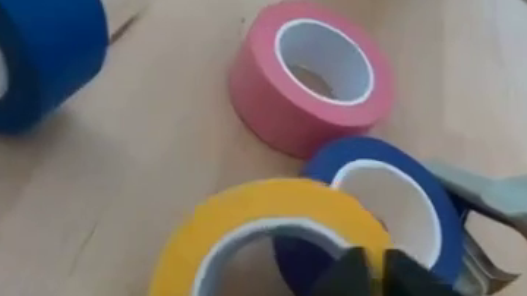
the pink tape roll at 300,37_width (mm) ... 56
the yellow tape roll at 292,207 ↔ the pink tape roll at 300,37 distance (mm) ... 102
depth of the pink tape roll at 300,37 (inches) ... 7.3
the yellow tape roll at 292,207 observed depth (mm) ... 107
